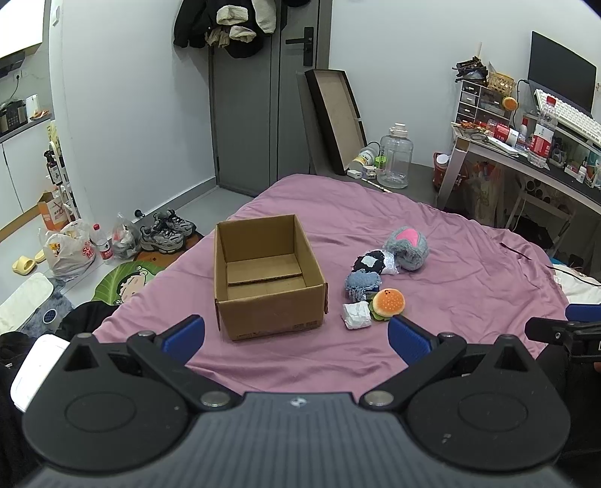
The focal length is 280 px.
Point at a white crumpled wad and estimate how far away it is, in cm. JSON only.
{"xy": [356, 314], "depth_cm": 41.1}
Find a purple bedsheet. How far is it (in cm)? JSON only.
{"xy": [470, 278], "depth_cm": 49.6}
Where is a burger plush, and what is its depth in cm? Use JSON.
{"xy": [389, 303], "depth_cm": 42.4}
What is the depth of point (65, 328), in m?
0.746
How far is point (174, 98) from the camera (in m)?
1.271
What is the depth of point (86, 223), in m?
1.135
